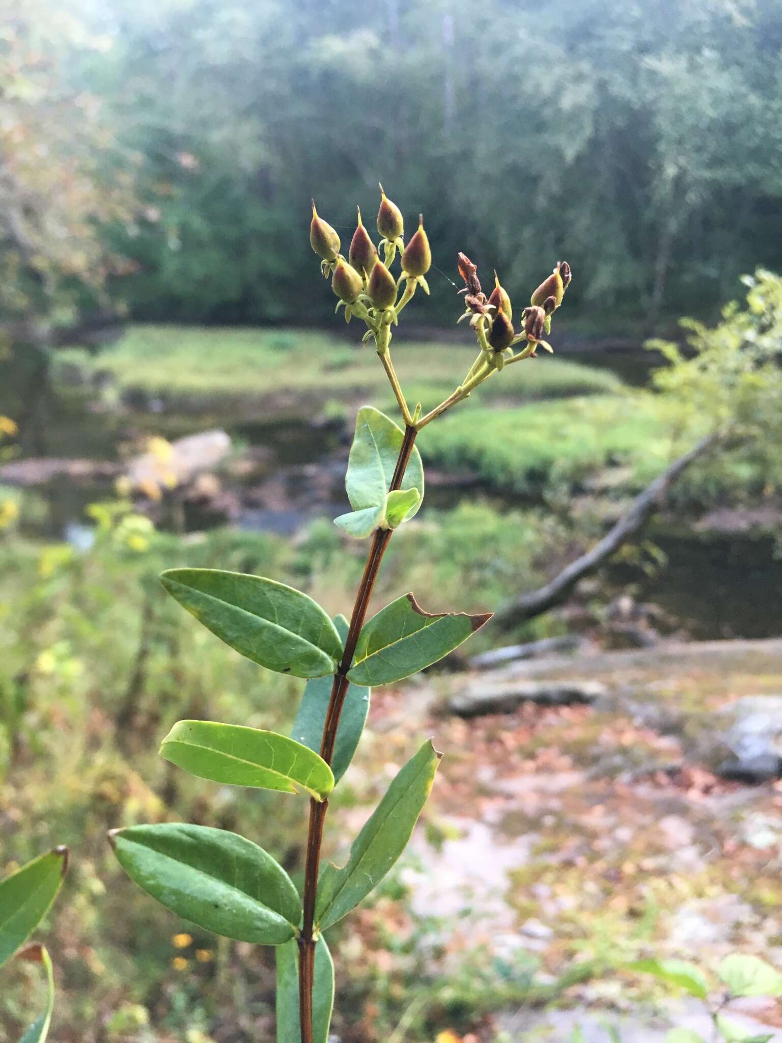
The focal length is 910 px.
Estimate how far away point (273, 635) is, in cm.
19.8
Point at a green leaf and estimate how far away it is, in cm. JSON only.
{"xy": [378, 840], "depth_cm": 20.5}
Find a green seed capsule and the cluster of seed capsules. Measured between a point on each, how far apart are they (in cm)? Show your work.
Green seed capsule: pixel (362, 249), depth ≈ 19.6 cm
Cluster of seed capsules: pixel (416, 261), depth ≈ 20.3 cm
Offset across the image ≈ 1.2 cm
Depth offset = 20.3 - 19.6 = 0.7 cm
Distance = √(offset across the image² + depth offset²) = √(1.2² + 0.7²) = 1.4 cm
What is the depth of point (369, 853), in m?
0.205
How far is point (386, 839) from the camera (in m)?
0.204
